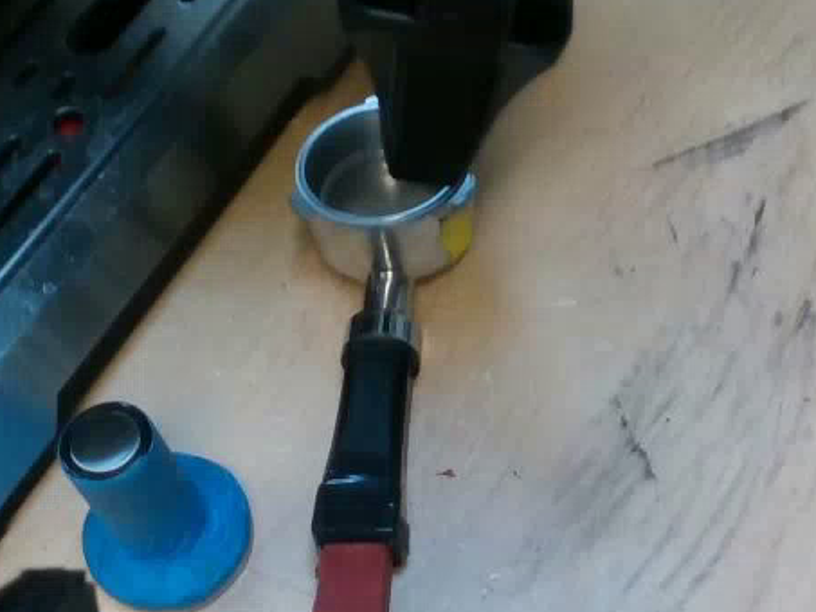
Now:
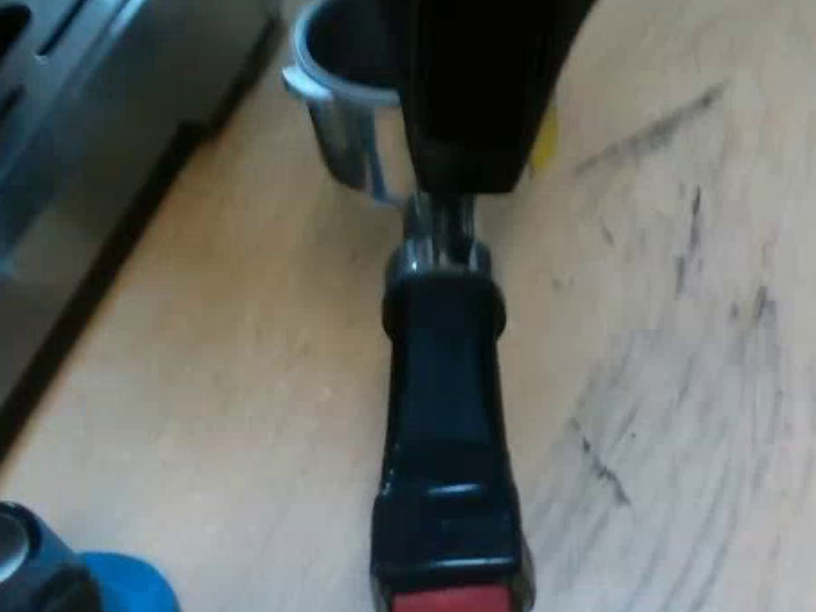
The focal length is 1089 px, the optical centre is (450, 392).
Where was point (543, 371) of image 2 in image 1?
[595, 350]
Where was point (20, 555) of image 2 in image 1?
[133, 448]
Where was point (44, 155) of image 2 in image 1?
[178, 97]
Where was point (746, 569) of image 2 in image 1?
[750, 553]
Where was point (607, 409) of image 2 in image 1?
[648, 393]
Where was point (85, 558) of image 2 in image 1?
[175, 460]
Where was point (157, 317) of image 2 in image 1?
[256, 252]
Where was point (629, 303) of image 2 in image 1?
[683, 298]
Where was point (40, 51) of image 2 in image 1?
out of view
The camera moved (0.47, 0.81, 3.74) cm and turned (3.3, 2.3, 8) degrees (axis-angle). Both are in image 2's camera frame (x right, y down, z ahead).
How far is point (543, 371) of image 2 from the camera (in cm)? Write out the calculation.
Match in image 1: (595, 350)
Lens distortion: small
Corrected for the turn = (595, 350) rotated by (-3.3, -2.3, -8) degrees = (548, 396)
Shift in y = 396 - 371 = 25 px
Pixels from centre = 396 - 392 = 4 px
Depth = (focal length · move down - pixels from centre · move ahead) / shift = (1089 · 0.81 - 4 · 3.74) / 25 = (882.09 - 14.96) / 25 = 867.13 / 25 = 34.7 cm
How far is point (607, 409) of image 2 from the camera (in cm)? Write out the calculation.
Match in image 1: (648, 393)
Lens distortion: small
Corrected for the turn = (648, 393) rotated by (-3.3, -2.3, -8) degrees = (606, 431)
Shift in y = 431 - 409 = 22 px
Pixels from centre = 431 - 392 = 39 px
Depth = (focal length · move down - pixels from centre · move ahead) / shift = (1089 · 0.81 - 39 · 3.74) / 22 = (882.09 - 145.86) / 22 = 736.23 / 22 = 33.5 cm
